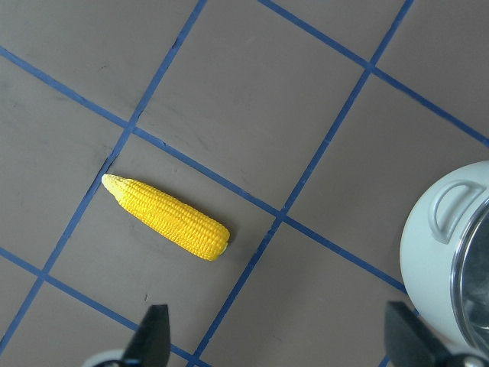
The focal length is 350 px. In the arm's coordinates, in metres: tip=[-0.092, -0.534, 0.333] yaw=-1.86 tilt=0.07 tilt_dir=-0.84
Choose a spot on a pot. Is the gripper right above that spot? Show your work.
Pot: pixel (445, 233)
Where the gripper would land: (247, 214)
Offset right in the image ≈ 0.209 m
Offset up in the image ≈ -0.008 m
Image right, in the arm's axes = (cos(yaw), sin(yaw)) = (cos(-1.86), sin(-1.86)) = (-0.285, -0.958)
Image up, in the arm's axes = (-sin(yaw), cos(yaw)) = (0.958, -0.285)
Move = offset right × image right + offset up × image up = 0.209 × (-0.285, -0.958) + (-0.008) × (0.958, -0.285) = (-0.067, -0.198) m
Goal = tip + move = (-0.092, -0.534) + (-0.067, -0.198) = (-0.159, -0.732) m
Length of the move = √((-0.067)² + (-0.198)²) = 0.209 m
Lined up (within 0.02 m)? 0.209 ≥ 0.02, so no
